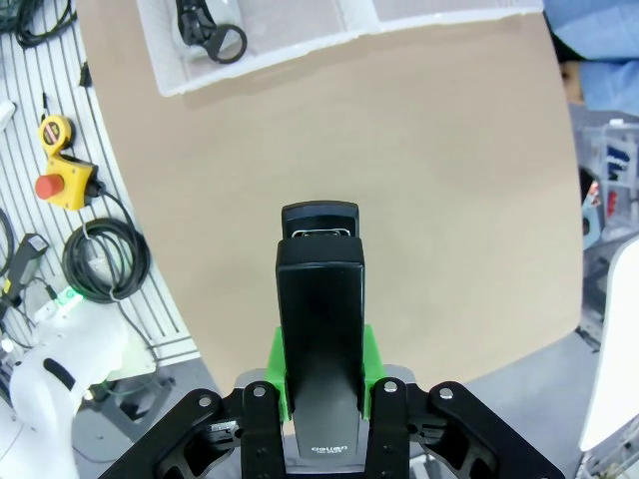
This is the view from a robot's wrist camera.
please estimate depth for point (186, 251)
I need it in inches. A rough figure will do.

17 in

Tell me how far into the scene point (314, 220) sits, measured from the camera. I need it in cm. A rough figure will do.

14 cm

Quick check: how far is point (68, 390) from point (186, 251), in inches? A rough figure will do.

11 in

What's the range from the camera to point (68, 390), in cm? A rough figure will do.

40 cm

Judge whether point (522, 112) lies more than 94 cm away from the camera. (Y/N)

N

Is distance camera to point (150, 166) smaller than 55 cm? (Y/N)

Y

